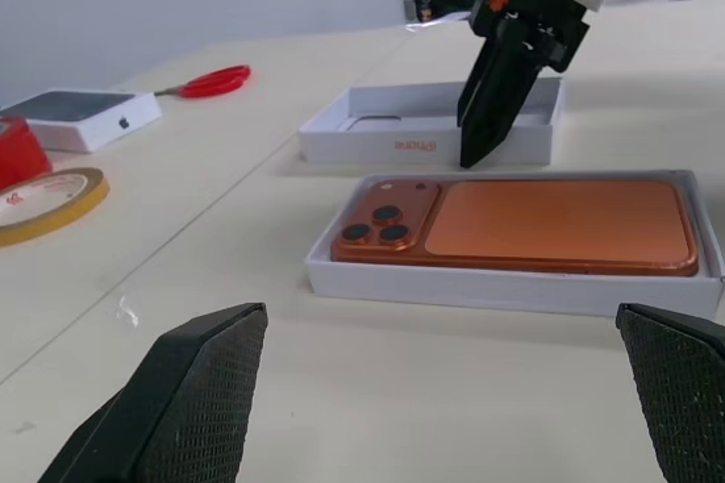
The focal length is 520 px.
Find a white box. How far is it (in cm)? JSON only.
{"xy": [512, 288], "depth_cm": 21.3}
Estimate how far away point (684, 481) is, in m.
0.080
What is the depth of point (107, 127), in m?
0.495
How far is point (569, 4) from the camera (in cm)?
26.1
